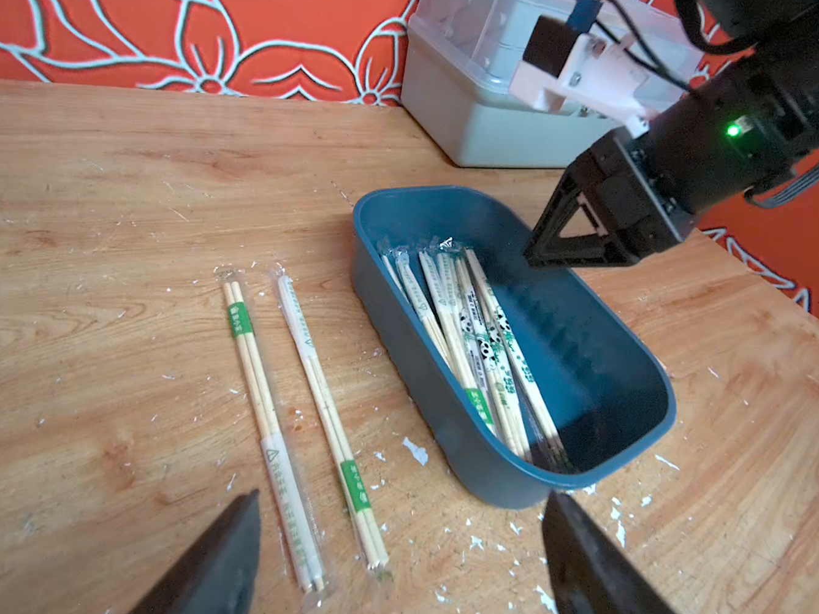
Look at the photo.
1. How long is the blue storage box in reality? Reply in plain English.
Somewhere around 23.5 cm.
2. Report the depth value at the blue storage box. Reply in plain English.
Roughly 31.6 cm.
